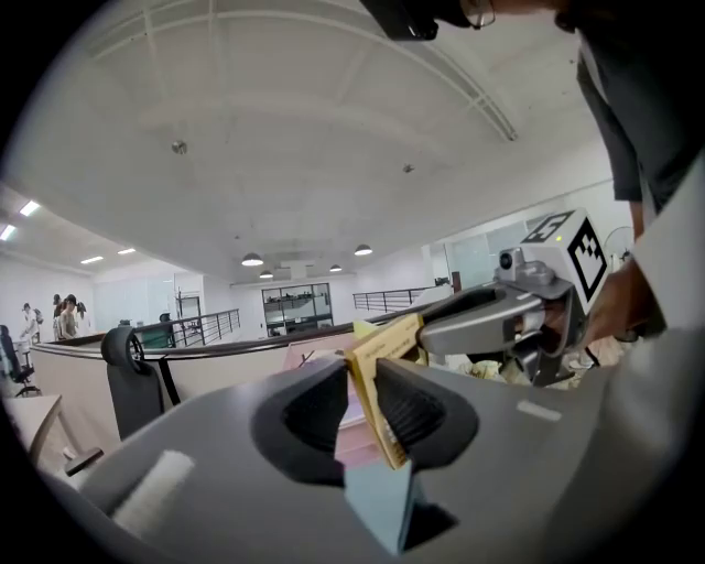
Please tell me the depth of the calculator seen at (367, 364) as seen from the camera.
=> 0.11 m
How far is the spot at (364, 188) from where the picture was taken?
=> 3.44 m
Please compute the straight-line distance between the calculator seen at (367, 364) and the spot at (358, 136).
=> 3.05 m
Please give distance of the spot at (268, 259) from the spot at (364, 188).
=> 4.28 m
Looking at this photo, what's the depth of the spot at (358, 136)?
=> 2.11 m
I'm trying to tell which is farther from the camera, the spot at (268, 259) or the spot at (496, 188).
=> the spot at (268, 259)
